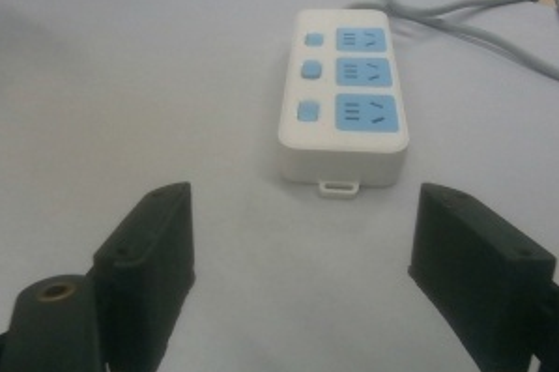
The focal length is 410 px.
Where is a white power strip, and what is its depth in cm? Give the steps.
Pixel: (343, 131)
Edges: (283, 103), (402, 103)
Span in the image = 402 - 283 = 119 px
Physical span ≈ 7.0 cm
Distance = focal length × physical span / span in the image = 410 × 7.0 / 119 = 24.1 cm
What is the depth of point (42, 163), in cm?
26.0
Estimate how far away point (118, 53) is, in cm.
35.0
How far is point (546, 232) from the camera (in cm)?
20.7
